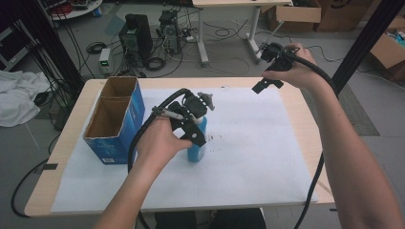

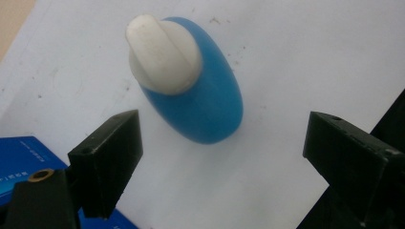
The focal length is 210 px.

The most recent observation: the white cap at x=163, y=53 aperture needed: 3.1 cm
